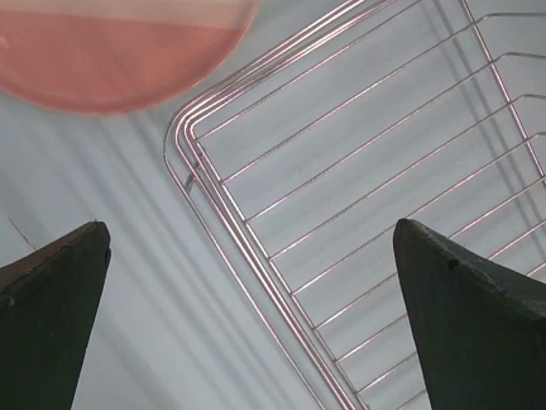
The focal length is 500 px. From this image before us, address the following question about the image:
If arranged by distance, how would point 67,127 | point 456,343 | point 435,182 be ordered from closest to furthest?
point 456,343, point 67,127, point 435,182

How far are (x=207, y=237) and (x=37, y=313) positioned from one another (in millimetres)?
231

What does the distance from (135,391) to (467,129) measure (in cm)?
29.8

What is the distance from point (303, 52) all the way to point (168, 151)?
11.0 centimetres

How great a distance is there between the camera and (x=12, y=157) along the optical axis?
295 millimetres

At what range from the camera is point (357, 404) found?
383 mm

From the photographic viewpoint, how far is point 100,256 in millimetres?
142

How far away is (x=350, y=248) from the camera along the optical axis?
35.7 cm

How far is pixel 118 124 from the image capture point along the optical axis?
30.5 cm

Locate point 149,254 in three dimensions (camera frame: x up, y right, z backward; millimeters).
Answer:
(-33, -82, -326)

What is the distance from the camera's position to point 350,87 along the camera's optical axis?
0.334 meters

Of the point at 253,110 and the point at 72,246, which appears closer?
the point at 72,246

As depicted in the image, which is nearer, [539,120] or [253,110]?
[253,110]

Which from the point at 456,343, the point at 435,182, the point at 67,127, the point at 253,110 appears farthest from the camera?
the point at 435,182

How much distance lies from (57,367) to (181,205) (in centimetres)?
21.5

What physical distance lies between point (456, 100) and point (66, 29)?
0.871ft

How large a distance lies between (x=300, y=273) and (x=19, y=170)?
19.6cm

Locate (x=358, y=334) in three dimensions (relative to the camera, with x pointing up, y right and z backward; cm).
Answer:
(-9.5, 6.3, -37.2)

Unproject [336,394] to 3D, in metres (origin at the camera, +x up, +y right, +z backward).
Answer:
(-0.140, 0.047, -0.377)

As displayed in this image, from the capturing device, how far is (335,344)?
370mm

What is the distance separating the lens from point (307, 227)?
347 millimetres

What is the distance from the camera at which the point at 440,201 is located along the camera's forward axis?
0.366 m

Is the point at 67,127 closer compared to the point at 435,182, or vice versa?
the point at 67,127
